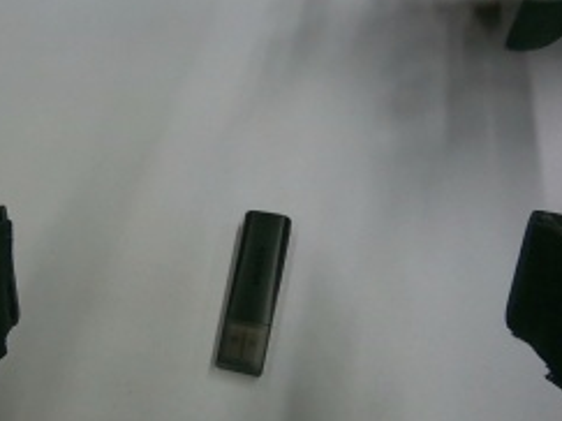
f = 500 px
Measured along its longest side, the stick at (x=255, y=290) is about 0.060 metres.
To grasp the stick at (x=255, y=290), the gripper must open about 0.018 metres.
